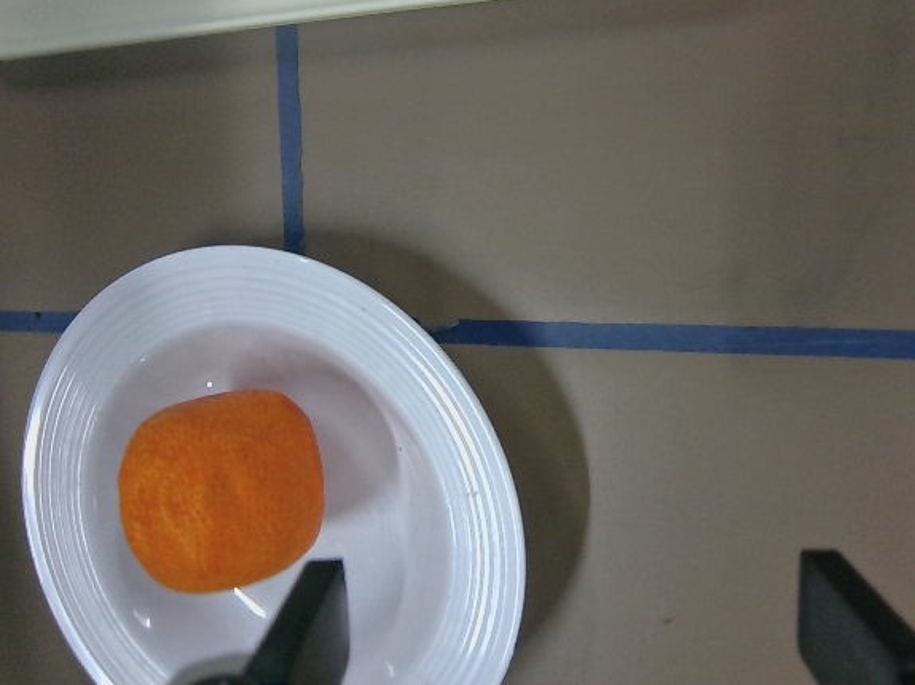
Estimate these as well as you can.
- Is the round white plate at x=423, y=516 less than 10 cm from where the fingers end? (Y/N)
= N.
- Straight-line distance, gripper fingertips to the orange (cm)?
= 14.4
